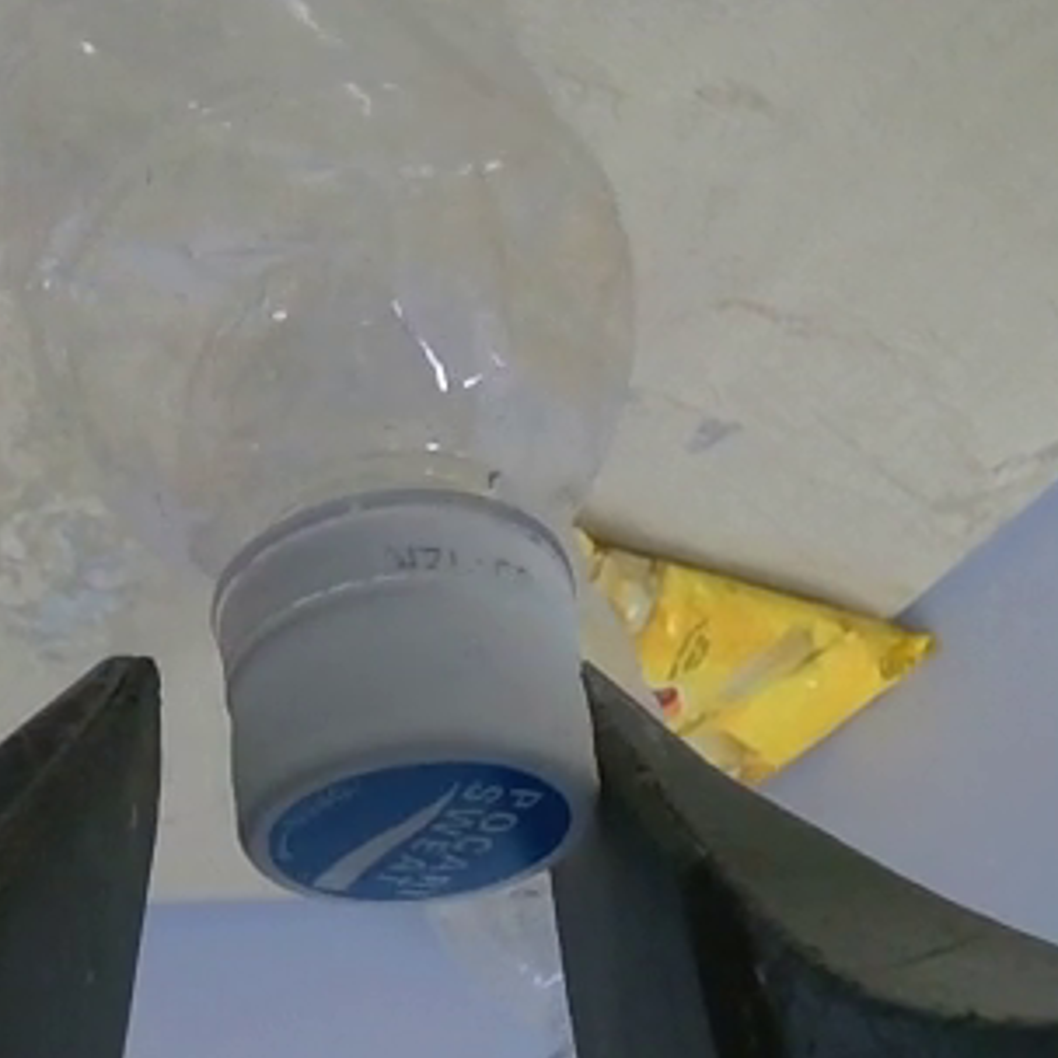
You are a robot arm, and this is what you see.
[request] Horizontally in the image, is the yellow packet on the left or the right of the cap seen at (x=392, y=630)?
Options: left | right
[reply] right
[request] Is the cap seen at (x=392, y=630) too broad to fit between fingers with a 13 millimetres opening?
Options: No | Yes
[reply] Yes
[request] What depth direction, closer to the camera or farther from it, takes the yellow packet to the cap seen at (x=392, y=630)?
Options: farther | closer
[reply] closer
